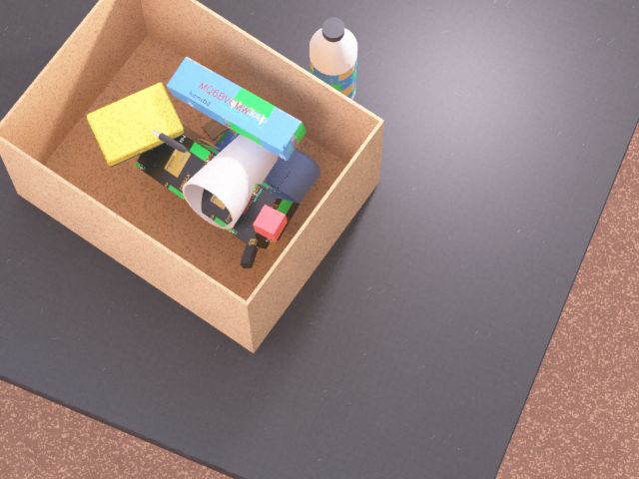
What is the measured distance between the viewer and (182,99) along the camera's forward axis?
8.061ft

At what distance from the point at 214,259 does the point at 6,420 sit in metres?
0.952

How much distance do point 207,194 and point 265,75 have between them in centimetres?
18.0

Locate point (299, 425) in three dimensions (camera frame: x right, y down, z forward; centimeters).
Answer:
(-2.7, 24.7, 246.6)

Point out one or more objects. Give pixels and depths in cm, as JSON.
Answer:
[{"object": "sponge", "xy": [135, 124], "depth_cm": 243.8}, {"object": "cup", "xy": [231, 178], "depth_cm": 239.6}]

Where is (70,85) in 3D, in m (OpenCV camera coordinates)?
(-0.334, -0.207, 2.498)

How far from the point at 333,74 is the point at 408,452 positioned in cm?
51.4

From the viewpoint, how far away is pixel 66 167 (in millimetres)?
2583

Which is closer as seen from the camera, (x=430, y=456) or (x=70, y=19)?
(x=430, y=456)

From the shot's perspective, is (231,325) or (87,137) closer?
(231,325)

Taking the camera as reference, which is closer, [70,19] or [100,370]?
[100,370]

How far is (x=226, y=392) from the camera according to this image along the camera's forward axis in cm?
248.1

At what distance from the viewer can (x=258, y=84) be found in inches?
99.84

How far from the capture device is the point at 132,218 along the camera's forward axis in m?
2.558

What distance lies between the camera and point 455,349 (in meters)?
2.499

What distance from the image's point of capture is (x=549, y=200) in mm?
2568

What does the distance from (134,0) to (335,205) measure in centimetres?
40.7

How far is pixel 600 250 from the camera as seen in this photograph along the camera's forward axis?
3441 mm
